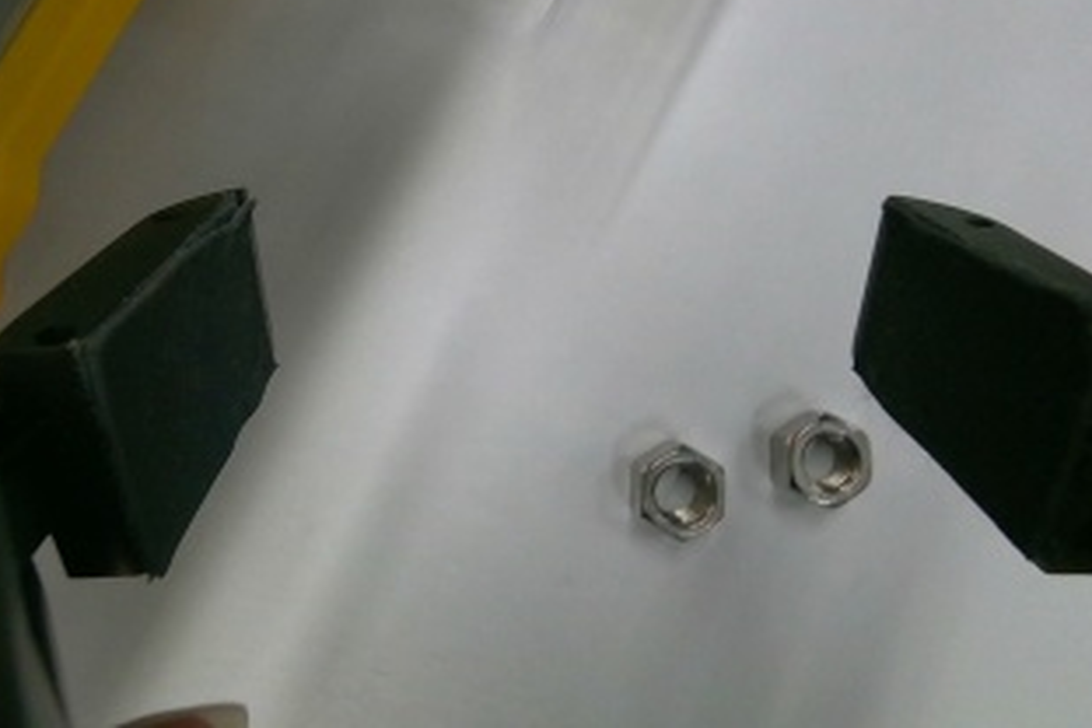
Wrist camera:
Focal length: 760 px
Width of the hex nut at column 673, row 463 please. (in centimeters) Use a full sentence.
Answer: The width of the hex nut at column 673, row 463 is 2.2 centimeters.
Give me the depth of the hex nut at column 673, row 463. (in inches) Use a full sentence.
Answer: The hex nut at column 673, row 463 has a depth from the camera of 7.2 inches.
